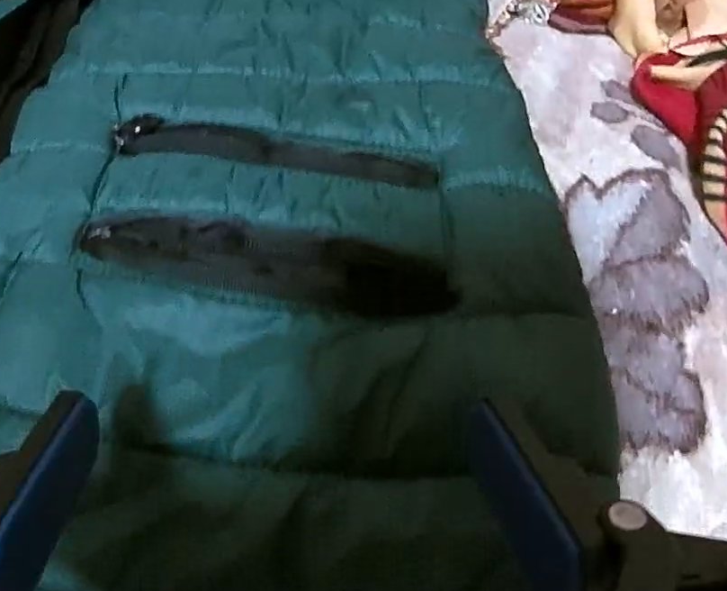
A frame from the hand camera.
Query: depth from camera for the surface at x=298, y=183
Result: 16.9 cm
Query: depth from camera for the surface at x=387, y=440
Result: 13.0 cm
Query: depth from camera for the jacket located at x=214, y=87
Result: 18.7 cm
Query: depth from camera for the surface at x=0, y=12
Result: 22.6 cm
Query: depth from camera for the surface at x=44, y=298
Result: 13.9 cm
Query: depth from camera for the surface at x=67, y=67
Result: 19.2 cm
